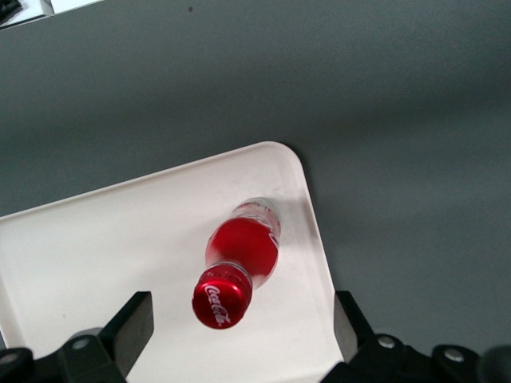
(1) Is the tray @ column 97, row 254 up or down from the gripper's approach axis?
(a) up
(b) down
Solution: b
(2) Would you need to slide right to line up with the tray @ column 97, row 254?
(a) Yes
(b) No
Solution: b
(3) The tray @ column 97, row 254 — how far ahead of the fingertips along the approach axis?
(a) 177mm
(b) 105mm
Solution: a
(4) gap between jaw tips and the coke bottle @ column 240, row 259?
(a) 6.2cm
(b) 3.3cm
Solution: b
